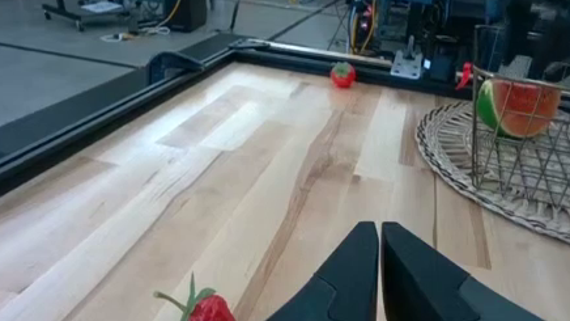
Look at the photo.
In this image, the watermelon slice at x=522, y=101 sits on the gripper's right.
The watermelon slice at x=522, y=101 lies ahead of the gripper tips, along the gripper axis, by 31.6cm.
